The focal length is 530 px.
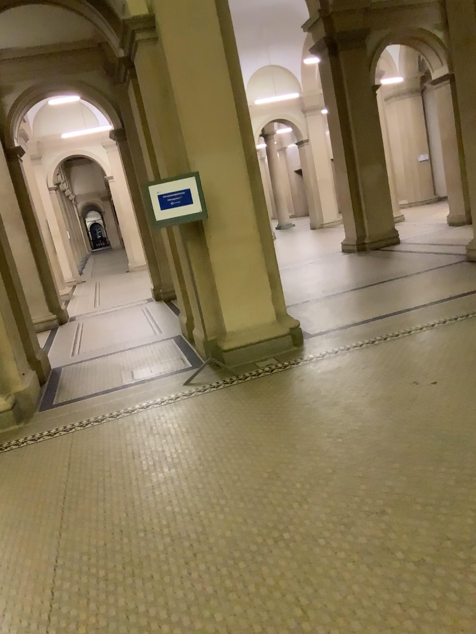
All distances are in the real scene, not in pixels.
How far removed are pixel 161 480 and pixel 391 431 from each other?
137 centimetres

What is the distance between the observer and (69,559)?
8.14 ft

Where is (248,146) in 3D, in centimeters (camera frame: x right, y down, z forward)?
(10, -154, 494)

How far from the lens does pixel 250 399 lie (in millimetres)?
4086

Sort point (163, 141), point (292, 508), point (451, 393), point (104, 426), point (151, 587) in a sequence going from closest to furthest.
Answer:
point (151, 587), point (292, 508), point (451, 393), point (104, 426), point (163, 141)

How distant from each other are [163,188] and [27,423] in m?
2.35

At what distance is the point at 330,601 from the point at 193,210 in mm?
3411

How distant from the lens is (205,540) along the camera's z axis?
7.95 ft

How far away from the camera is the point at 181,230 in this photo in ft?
16.1

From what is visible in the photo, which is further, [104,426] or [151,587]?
[104,426]

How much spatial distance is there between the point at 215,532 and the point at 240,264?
2.91 m

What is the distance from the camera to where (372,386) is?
150 inches

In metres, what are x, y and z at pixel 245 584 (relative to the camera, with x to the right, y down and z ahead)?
(0.03, 1.09, 2.09)

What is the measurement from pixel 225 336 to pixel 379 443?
2.24 m

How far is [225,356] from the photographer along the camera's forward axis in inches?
189

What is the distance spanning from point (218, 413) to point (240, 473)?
97cm

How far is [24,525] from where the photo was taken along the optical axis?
287cm

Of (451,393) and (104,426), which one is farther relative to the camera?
(104,426)

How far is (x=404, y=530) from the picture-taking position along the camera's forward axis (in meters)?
2.21

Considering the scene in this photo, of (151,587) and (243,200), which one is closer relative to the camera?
(151,587)

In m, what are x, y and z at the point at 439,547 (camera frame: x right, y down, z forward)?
(0.80, 0.94, 2.07)

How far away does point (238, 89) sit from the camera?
4883mm

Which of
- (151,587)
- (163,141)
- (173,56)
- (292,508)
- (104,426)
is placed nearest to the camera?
(151,587)
